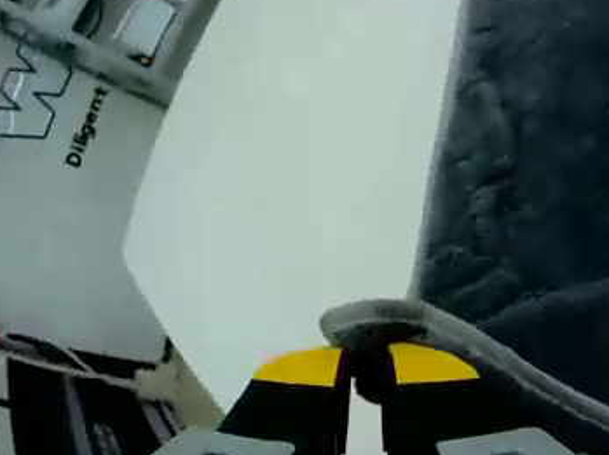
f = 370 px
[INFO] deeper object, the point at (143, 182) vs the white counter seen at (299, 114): point at (143, 182)
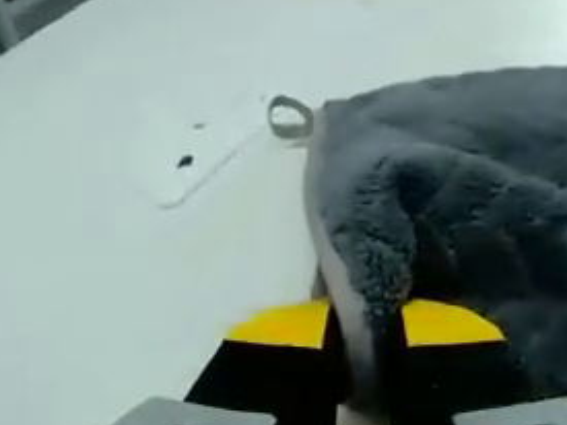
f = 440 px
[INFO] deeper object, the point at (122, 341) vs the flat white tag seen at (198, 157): flat white tag seen at (198, 157)
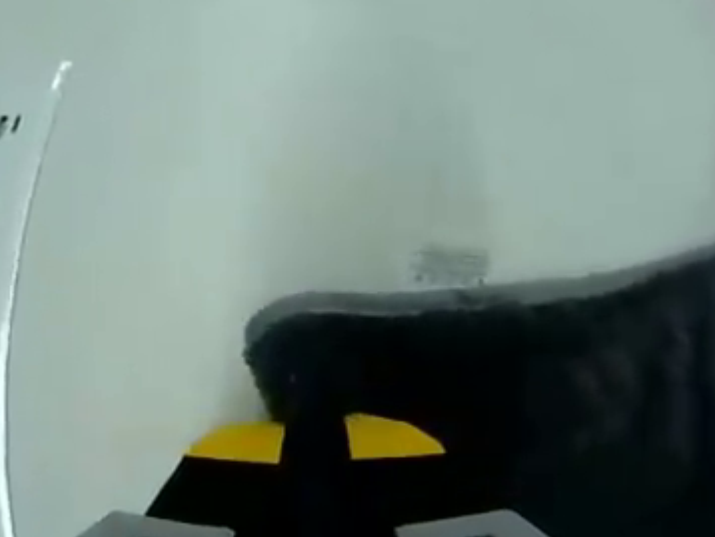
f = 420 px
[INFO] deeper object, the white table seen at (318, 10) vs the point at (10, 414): white table seen at (318, 10)
